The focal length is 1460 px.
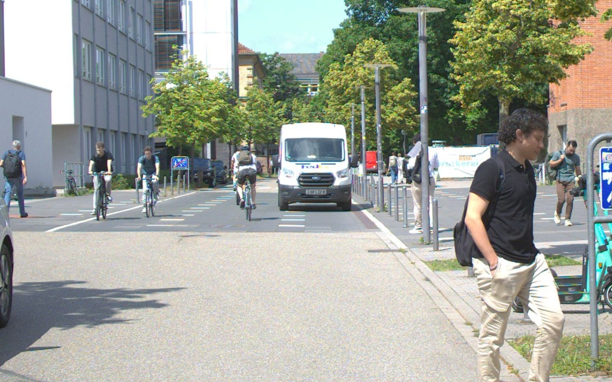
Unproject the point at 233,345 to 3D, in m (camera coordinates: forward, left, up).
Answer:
(11.68, 0.58, -1.23)

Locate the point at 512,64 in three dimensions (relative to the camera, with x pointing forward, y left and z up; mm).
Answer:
(19060, -2698, 1647)

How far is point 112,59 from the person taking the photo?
77807 mm

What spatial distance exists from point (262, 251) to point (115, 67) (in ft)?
188

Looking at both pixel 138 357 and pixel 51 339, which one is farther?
pixel 51 339

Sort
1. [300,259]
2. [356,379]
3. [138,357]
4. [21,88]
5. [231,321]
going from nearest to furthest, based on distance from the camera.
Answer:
[356,379]
[138,357]
[231,321]
[300,259]
[21,88]

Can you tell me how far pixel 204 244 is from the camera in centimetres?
2442

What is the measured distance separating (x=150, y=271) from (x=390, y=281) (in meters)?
3.31

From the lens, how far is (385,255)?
70.8 ft

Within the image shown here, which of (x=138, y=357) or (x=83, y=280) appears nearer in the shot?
(x=138, y=357)

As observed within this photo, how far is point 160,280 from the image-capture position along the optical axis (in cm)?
1747

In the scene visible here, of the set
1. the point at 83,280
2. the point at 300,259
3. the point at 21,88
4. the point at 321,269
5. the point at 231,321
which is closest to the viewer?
the point at 231,321

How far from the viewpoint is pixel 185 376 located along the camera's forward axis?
10111 millimetres

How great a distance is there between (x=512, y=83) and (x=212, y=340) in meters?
8.02

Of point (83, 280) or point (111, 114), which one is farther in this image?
point (111, 114)

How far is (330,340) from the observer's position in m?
12.1

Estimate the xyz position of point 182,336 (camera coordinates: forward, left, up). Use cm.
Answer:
(1222, 103, -121)

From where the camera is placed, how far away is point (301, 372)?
10337 millimetres

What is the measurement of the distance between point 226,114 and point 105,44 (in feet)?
24.0

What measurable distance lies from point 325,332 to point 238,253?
9.56 meters

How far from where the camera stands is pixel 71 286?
54.6ft

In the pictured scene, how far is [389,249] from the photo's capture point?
2299cm

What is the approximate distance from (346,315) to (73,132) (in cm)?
5764
